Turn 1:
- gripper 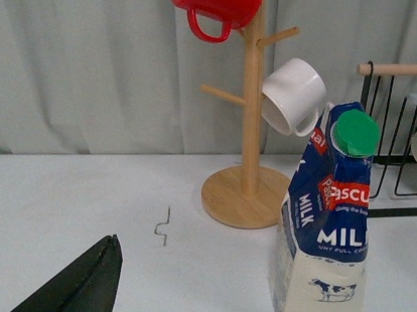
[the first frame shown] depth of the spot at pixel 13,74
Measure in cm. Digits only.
54.8
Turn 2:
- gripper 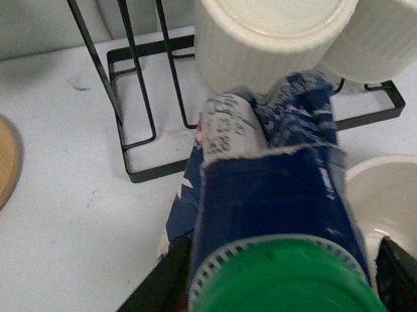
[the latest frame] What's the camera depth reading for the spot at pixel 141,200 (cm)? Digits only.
29.6
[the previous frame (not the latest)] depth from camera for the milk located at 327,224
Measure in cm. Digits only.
28.1
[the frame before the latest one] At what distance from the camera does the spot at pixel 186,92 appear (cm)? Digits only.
55.1
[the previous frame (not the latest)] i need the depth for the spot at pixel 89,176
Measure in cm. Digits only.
60.0
